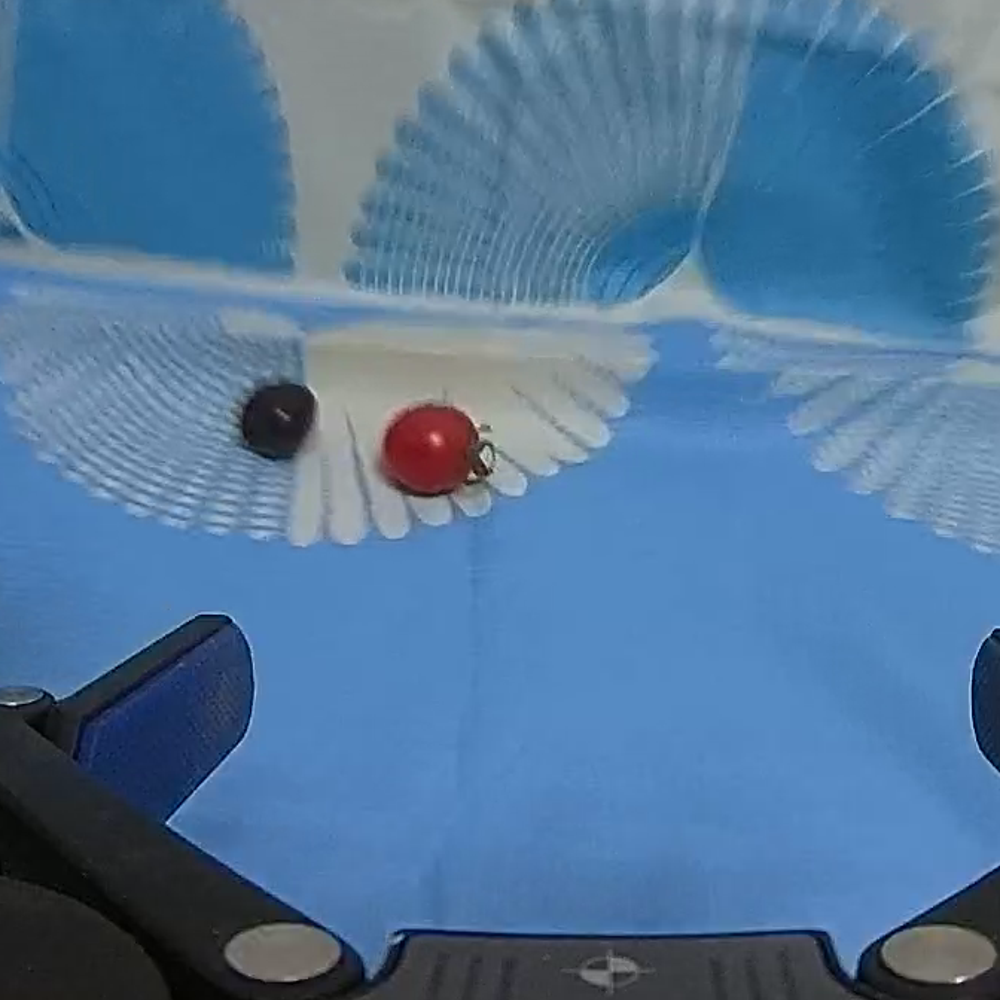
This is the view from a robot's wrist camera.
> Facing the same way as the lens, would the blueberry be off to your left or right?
Left.
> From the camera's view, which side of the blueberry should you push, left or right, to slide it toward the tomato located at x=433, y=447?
Left.
